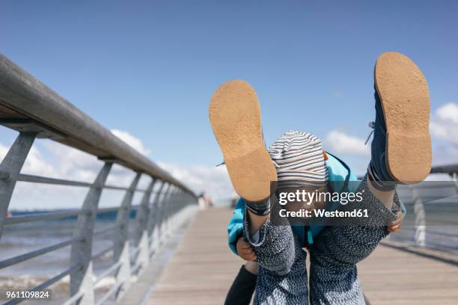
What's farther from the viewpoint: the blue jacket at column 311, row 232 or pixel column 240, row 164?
The blue jacket at column 311, row 232.
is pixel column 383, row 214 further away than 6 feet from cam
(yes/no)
No.
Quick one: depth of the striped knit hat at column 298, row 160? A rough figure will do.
5 feet.
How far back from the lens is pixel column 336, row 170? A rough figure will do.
5 feet.
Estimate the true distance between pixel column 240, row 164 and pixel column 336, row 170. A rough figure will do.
1 foot.
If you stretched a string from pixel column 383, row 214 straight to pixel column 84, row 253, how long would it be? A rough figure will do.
3 feet.
